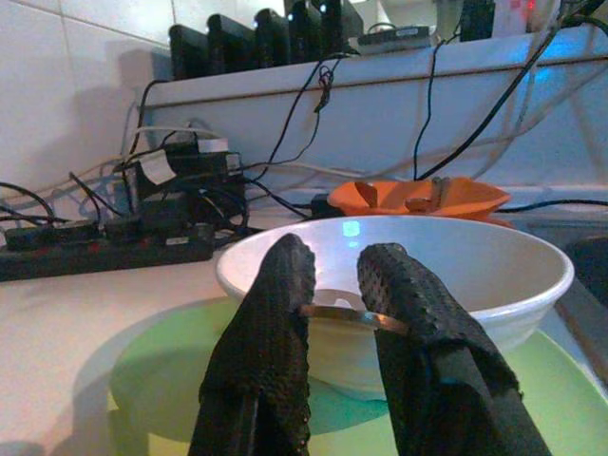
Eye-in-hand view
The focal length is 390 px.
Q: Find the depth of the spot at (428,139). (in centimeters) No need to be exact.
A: Roughly 56 cm.
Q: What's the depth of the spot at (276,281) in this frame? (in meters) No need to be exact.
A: That's 0.08 m.
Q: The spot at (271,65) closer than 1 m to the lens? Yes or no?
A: Yes
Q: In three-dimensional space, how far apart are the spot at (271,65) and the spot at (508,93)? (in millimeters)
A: ~392 mm
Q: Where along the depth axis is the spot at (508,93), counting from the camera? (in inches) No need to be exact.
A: 18 in or so.
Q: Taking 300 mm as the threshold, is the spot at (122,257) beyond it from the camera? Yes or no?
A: Yes
